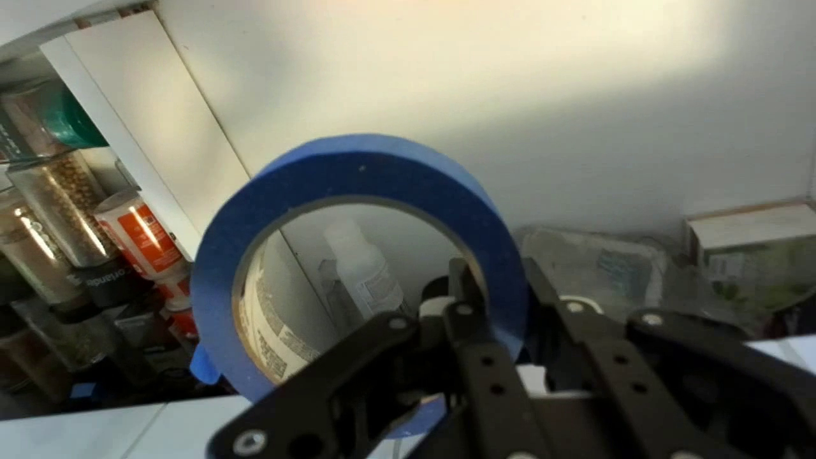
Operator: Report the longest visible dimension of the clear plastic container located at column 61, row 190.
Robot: 3.1 inches.
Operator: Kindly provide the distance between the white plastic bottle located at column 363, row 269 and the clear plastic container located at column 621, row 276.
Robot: 6.6 inches.
